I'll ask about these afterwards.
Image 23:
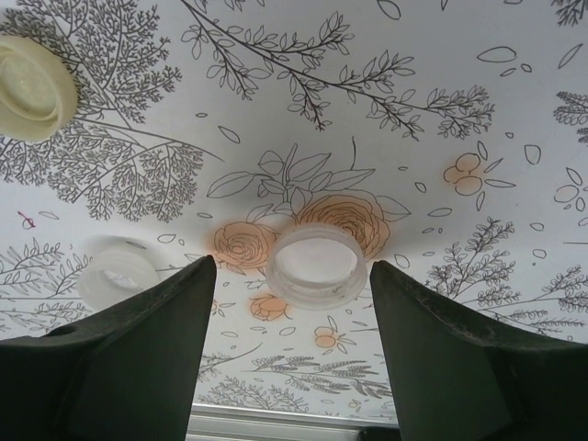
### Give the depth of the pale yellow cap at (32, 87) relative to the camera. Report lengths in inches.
Around 4.7 inches.

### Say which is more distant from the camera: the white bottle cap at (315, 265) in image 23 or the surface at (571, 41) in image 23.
That's the white bottle cap at (315, 265) in image 23.

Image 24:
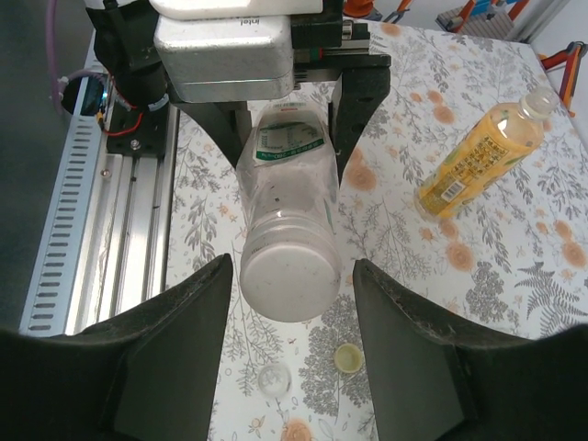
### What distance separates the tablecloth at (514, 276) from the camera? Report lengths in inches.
Depth: 19.5 inches.

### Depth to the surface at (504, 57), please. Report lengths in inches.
About 28.8 inches.

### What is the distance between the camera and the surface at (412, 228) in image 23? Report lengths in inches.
Close to 5.7 inches.

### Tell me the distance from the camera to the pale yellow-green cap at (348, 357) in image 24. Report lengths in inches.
I'd estimate 15.7 inches.

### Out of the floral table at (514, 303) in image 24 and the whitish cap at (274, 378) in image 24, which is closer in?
The whitish cap is closer.

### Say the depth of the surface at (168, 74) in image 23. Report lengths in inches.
Approximately 4.5 inches.

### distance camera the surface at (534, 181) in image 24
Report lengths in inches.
Around 23.1 inches.

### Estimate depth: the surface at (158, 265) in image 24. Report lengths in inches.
Around 15.9 inches.

